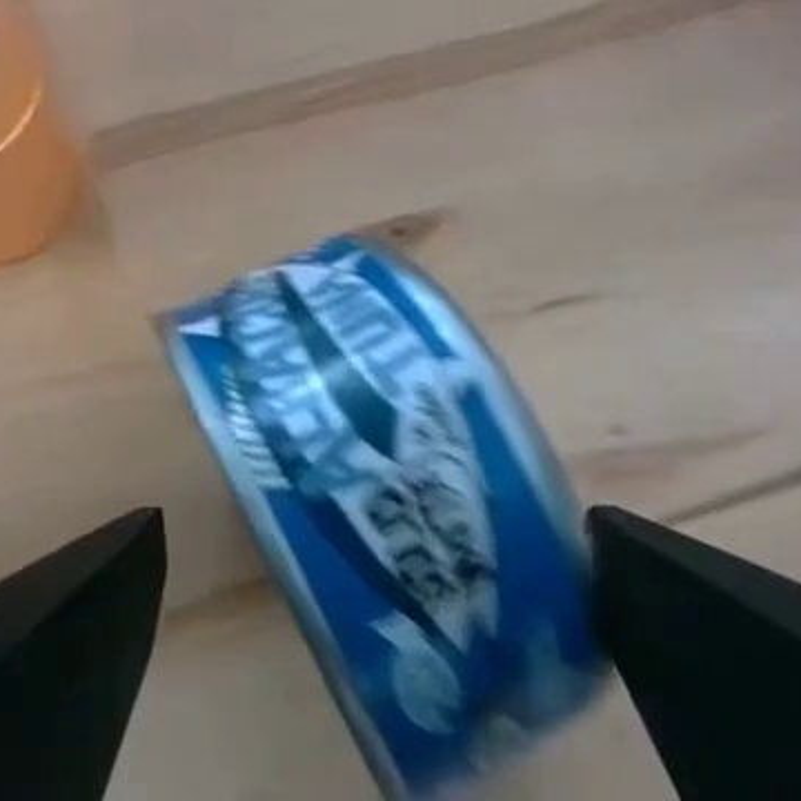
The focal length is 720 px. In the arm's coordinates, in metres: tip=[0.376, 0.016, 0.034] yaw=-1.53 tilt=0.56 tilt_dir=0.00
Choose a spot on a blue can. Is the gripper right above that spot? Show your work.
Blue can: at (379, 512)
Going straight down, the gripper lands at: (380, 533)
Gap right in the picture ≈ -0.003 m
Gap up in the picture ≈ 0.001 m
Picture right, in the arm's axes = (cos(yaw), sin(yaw)) = (cos(-1.53), sin(-1.53)) = (0.041, -0.999)
Picture up, in the arm's axes = (-sin(yaw), cos(yaw)) = (0.999, 0.041)
Move = gap right × picture right + gap up × picture up = -0.003 × (0.041, -0.999) + 0.001 × (0.999, 0.041) = (0.001, 0.003) m
New position = tip + move = (0.376, 0.016) + (0.001, 0.003) = (0.377, 0.019) m
Distance to move = √(0.001² + 0.003²) = 0.003 m
Lined up (within 0.02 m)? 0.003 < 0.02, so yes
